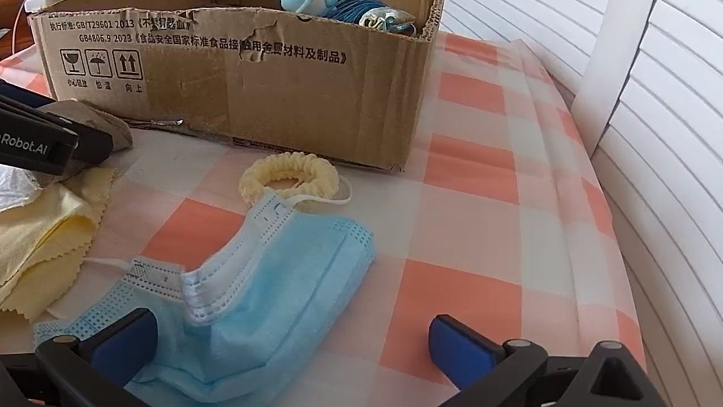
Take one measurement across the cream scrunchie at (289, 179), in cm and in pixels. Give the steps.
True span: about 4.9 cm
Edge pixels: (239, 181), (337, 173)
Span in the image = sqrt((337 - 239)^2 + (181 - 173)^2) = 98 px
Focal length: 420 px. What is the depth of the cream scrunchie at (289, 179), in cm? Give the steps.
Depth = focal length * true span / span in the image = 420 * 4.9 / 98 = 21.0 cm
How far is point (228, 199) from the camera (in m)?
0.206
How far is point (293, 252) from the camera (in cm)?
16.1
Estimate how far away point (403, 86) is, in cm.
18.6
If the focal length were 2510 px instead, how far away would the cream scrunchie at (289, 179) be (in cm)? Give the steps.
Depth = focal length * true span / span in the image = 2510 * 4.9 / 98 = 125.5 cm
